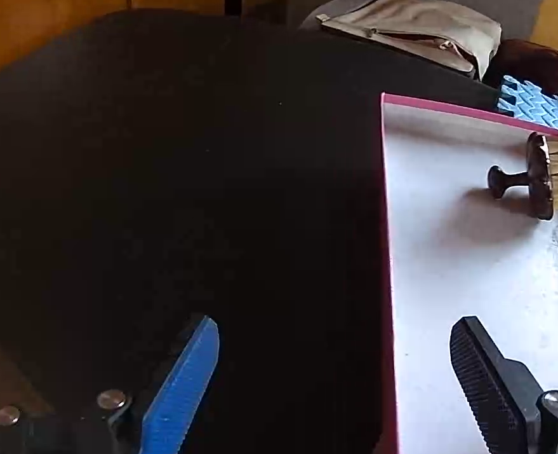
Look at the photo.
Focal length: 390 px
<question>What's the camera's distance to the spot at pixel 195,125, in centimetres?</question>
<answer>36.8 cm</answer>
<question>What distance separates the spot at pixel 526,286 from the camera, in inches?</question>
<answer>8.3 in</answer>
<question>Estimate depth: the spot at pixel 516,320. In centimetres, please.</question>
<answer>19.6 cm</answer>
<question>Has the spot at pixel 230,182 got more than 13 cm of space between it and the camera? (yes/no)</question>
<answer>yes</answer>
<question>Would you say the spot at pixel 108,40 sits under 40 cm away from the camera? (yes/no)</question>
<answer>no</answer>
